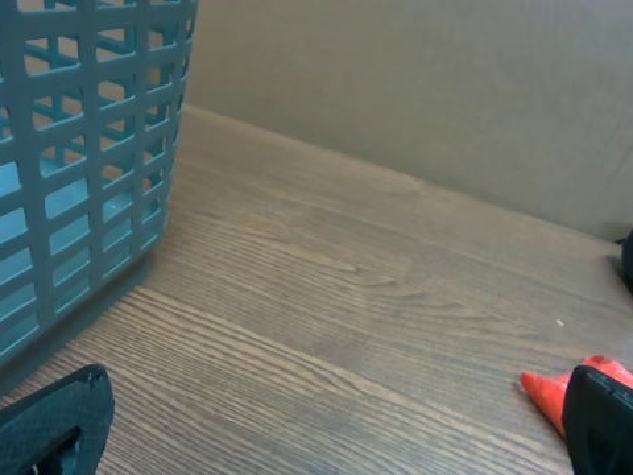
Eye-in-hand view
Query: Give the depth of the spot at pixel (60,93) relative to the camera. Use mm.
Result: 184 millimetres
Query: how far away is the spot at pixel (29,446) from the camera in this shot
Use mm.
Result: 74 millimetres
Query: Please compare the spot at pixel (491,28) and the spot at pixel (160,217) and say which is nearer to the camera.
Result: The spot at pixel (160,217)
